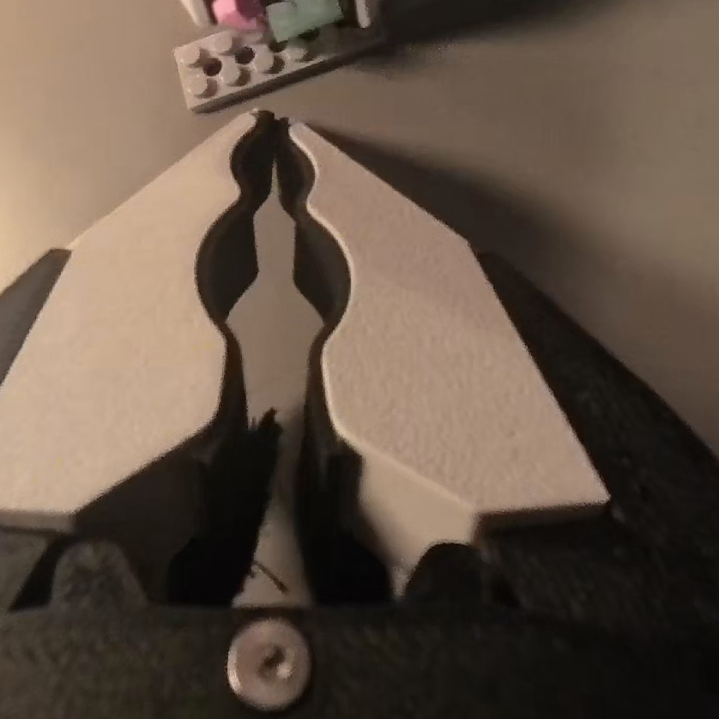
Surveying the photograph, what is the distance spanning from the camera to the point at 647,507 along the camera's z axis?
0.242 feet

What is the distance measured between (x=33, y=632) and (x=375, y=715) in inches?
1.00

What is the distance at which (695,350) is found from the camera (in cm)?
13.6

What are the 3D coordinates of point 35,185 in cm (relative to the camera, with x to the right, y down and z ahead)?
(-7.9, -4.2, 15.4)

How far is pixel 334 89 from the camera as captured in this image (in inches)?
5.73

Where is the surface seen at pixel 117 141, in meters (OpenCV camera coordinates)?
(-0.058, -0.051, 0.152)

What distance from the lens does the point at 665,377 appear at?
0.137m

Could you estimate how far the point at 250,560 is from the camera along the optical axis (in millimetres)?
145

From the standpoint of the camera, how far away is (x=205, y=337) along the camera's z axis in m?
0.082

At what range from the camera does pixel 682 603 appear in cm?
6.8

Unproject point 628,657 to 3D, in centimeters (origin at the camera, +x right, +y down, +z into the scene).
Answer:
(1.9, 2.0, 6.0)

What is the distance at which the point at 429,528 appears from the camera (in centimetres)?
7.3

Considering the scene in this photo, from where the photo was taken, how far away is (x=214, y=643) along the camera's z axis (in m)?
0.057
